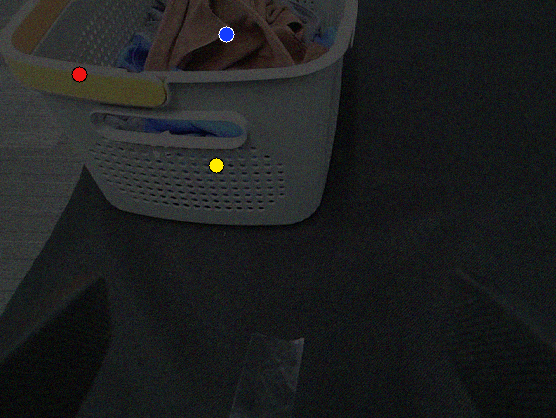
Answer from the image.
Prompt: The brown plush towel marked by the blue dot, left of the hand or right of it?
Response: Left.

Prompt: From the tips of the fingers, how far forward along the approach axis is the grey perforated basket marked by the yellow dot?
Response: 23.7 cm.

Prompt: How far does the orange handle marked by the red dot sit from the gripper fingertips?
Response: 24.2 cm.

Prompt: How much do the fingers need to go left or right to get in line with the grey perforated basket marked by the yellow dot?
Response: Left: 4.6 cm.

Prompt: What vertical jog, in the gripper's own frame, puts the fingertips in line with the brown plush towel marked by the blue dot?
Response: Up: 6.4 cm.

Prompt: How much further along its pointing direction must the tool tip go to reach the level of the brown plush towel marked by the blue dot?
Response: 38.1 cm.

